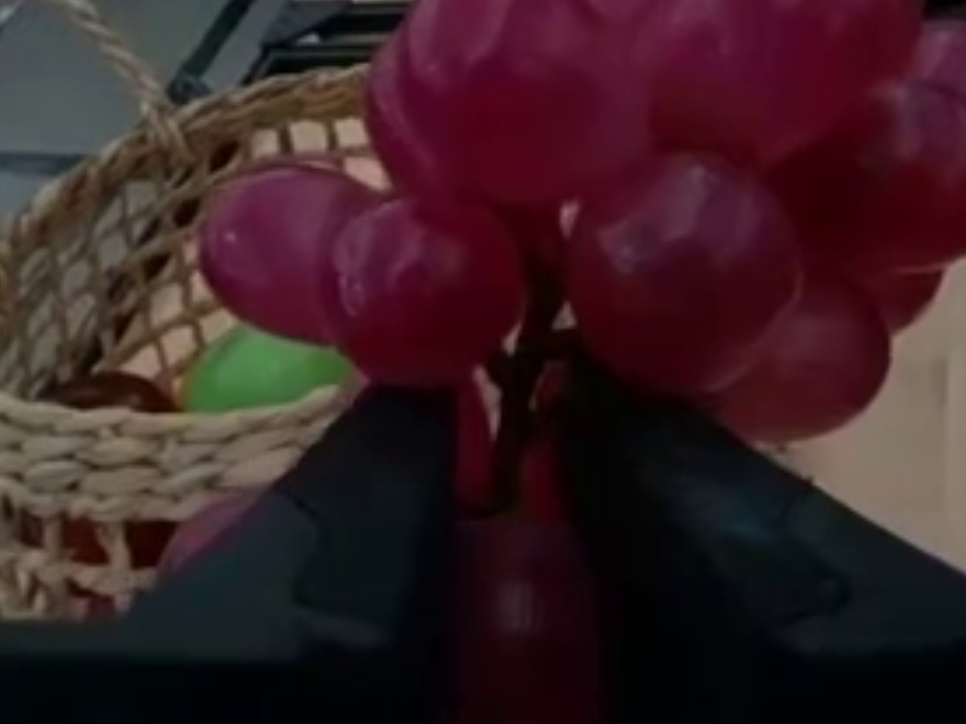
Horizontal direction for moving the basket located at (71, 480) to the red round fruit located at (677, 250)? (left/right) right
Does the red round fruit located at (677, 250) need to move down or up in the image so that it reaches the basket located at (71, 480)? down
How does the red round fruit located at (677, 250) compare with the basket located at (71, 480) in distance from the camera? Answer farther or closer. closer
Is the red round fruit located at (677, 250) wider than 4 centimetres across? No
